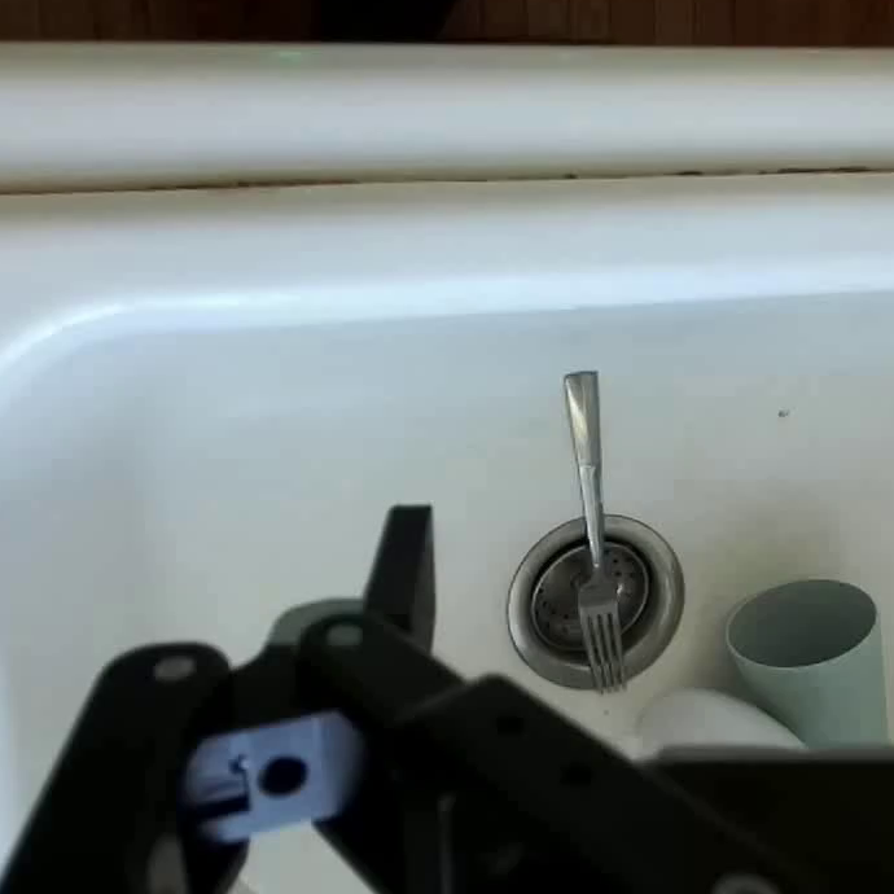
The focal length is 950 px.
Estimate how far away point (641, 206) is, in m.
0.341
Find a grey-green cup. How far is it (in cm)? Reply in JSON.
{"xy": [818, 686], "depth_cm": 53.2}
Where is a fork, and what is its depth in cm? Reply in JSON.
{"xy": [590, 480], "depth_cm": 56.9}
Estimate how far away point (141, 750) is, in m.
0.094
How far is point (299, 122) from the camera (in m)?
0.320
